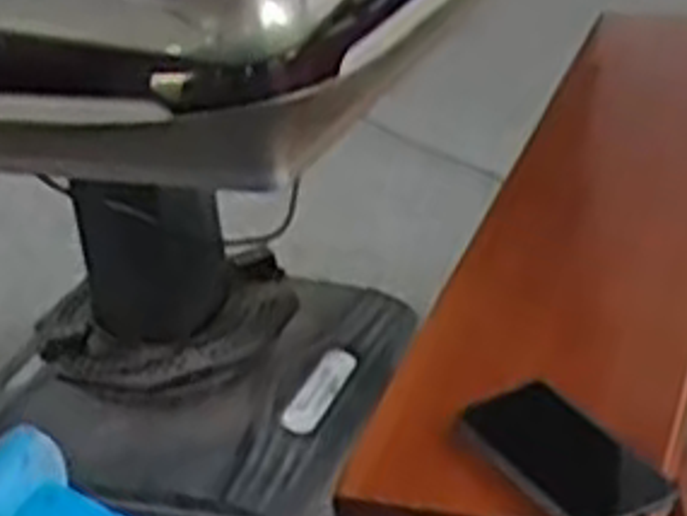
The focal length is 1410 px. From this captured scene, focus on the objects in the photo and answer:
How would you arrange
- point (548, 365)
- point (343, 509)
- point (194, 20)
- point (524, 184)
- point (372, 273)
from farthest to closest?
1. point (372, 273)
2. point (548, 365)
3. point (524, 184)
4. point (194, 20)
5. point (343, 509)

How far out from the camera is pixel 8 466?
59.8 centimetres

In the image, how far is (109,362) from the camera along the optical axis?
185.3 cm

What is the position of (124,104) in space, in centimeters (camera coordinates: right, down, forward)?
(-19.3, -13.5, 122.9)

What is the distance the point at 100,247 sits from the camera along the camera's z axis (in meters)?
1.859

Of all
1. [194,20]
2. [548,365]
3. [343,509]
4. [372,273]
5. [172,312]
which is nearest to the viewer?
[343,509]

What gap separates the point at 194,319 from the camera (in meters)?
1.942

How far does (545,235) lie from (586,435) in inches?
21.33

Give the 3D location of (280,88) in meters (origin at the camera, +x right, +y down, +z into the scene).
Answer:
(-0.053, -0.142, 1.177)

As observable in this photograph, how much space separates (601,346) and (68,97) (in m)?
0.717

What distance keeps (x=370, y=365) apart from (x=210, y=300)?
0.239 m

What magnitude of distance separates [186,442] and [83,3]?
76.0cm

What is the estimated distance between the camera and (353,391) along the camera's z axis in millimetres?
1953

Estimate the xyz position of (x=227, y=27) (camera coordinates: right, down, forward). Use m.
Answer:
(-0.095, -0.189, 1.149)

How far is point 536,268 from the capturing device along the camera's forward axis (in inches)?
61.92

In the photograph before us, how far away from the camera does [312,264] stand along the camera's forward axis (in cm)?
250.5

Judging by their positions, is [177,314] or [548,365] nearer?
[548,365]

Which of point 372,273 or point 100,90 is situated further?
point 372,273

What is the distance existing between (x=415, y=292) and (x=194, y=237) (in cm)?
82.6

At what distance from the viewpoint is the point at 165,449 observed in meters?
1.813

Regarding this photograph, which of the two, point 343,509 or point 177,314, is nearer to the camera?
point 343,509

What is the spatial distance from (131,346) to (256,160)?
2.345 ft

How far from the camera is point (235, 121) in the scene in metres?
1.193
